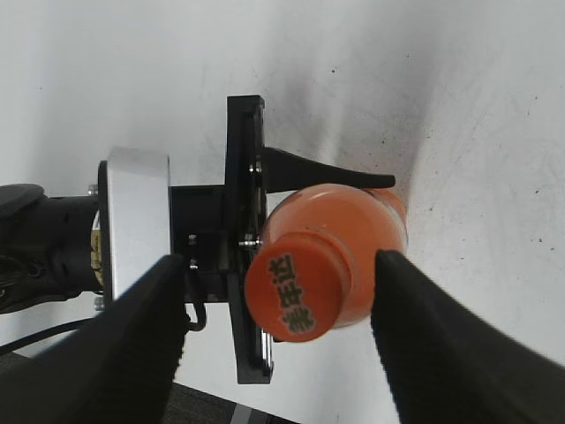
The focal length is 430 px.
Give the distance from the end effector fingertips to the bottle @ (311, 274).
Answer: 0.4 inches
